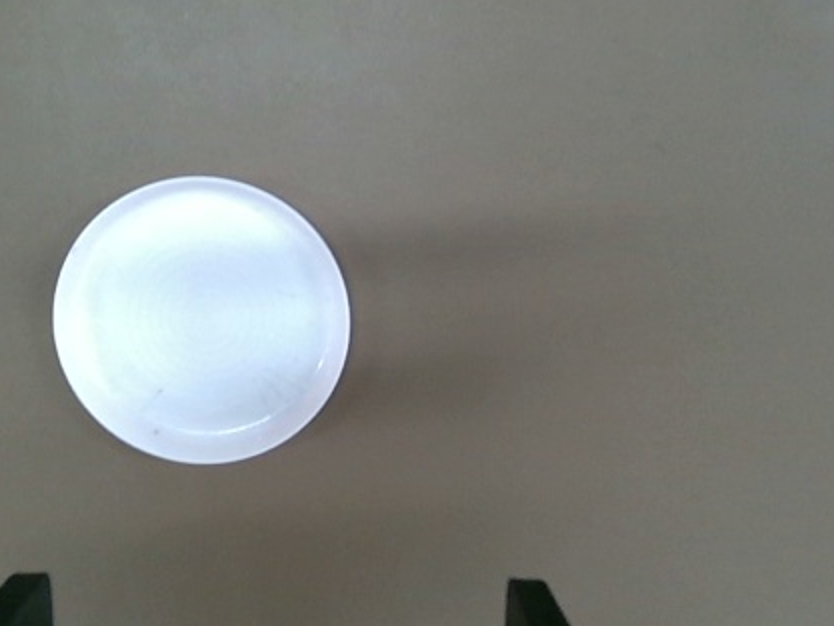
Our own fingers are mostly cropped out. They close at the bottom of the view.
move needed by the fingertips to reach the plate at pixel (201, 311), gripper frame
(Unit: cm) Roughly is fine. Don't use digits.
seven centimetres left / two centimetres up / thirty-four centimetres forward
